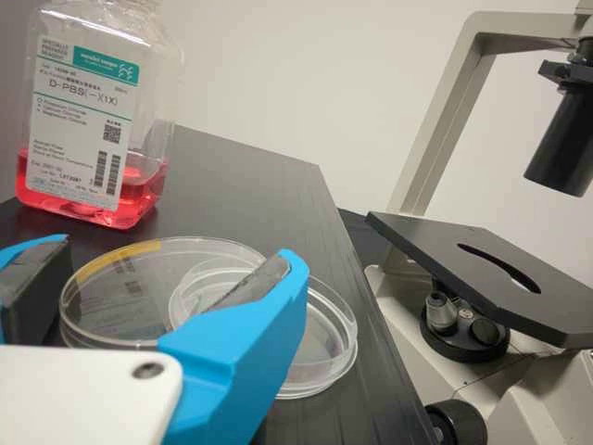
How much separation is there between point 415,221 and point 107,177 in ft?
0.95

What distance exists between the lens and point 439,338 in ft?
1.17

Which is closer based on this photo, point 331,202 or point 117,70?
point 117,70

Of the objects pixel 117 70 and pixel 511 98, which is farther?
pixel 511 98

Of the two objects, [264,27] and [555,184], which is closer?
[555,184]

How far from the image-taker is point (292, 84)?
3.353ft

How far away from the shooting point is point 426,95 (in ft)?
3.36

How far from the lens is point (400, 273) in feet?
1.40

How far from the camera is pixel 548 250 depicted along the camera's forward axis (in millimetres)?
1158

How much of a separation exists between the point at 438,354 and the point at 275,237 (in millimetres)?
178

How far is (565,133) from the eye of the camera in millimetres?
311

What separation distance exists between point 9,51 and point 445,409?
0.38 metres

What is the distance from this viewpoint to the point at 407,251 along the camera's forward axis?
343mm

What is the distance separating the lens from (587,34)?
0.30 meters

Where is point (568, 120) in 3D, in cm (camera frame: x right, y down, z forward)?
(20.6, -7.7, 31.0)

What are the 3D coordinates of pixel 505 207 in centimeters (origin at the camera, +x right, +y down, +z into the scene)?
(57.5, -4.0, 112.5)

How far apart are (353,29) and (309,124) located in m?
0.25
